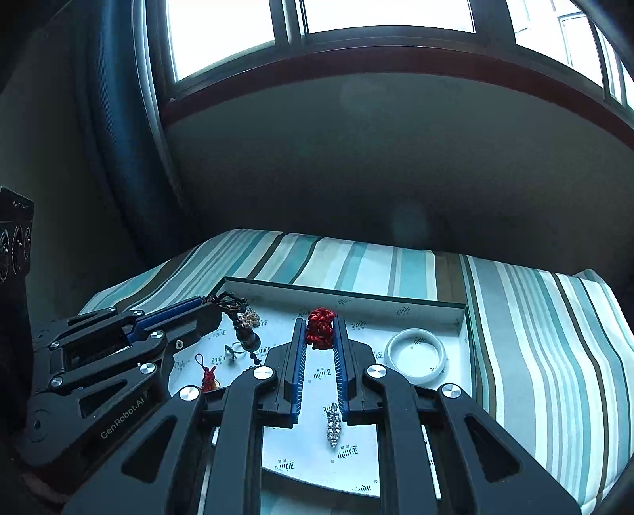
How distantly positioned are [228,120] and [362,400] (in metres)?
0.752

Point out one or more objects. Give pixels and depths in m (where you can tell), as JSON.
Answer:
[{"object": "red knotted charm", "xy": [321, 328], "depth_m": 0.118}, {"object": "bed", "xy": [535, 317]}, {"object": "red tassel charm", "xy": [208, 376]}, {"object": "ring", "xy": [232, 351]}, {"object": "shallow white-lined tray", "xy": [428, 305], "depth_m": 0.259}, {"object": "silver clip", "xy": [333, 424], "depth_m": 0.190}]

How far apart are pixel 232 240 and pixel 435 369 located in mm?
470

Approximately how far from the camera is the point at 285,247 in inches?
18.58

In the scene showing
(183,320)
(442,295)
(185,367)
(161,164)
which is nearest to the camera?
(183,320)

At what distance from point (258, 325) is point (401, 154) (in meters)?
0.490

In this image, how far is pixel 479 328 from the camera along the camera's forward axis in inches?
10.40

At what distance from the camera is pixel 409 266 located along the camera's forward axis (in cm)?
38.0

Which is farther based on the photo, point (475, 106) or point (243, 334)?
point (475, 106)

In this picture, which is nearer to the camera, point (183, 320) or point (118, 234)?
point (183, 320)

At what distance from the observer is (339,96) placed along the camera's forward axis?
46.9 cm

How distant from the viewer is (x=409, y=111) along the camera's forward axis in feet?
1.450

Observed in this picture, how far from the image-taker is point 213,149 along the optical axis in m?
0.661

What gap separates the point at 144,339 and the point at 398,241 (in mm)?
656

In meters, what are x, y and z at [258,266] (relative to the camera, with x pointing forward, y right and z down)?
(0.439, -0.112, 0.002)

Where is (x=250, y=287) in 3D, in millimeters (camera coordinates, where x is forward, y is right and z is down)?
(331, -97, 30)

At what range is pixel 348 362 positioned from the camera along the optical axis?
85mm

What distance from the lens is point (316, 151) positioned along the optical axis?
580 millimetres
